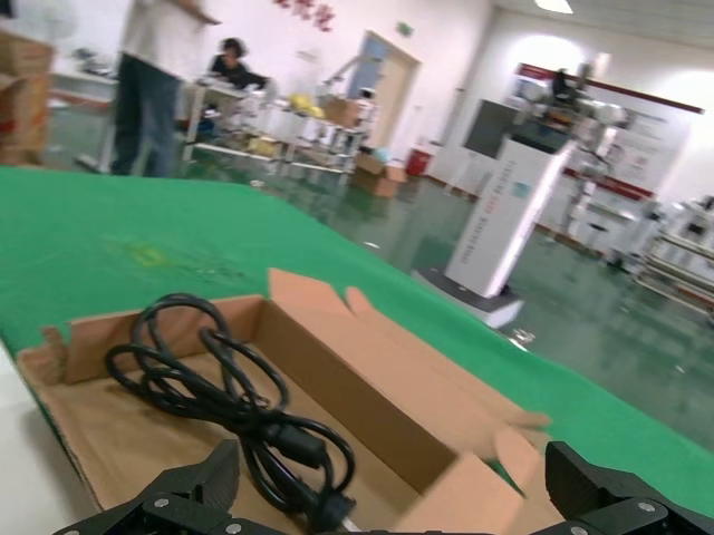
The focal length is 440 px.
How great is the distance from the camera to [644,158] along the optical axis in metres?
5.566

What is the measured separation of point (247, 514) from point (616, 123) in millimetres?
2593

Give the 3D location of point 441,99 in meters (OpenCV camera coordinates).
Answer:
(1.252, -2.613, 6.675)

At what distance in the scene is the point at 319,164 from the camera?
547.1 centimetres

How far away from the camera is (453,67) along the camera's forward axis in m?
6.499

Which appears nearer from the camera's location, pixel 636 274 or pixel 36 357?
pixel 36 357

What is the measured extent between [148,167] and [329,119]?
306.2 cm

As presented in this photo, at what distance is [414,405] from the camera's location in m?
0.373

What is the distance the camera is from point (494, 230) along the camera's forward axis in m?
2.360

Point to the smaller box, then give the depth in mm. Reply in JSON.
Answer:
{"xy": [368, 379], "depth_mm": 373}

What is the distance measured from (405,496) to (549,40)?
23.275 ft

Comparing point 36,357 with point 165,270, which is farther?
point 165,270

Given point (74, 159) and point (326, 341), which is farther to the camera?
point (74, 159)

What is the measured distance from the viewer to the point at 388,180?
5.576m

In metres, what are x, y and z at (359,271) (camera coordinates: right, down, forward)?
(0.001, 0.002, 0.748)

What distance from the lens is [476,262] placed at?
95.87 inches

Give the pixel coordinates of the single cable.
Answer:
(223, 391)

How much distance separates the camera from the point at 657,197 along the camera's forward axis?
553.2 cm

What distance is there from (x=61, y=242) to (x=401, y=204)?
502.4 centimetres
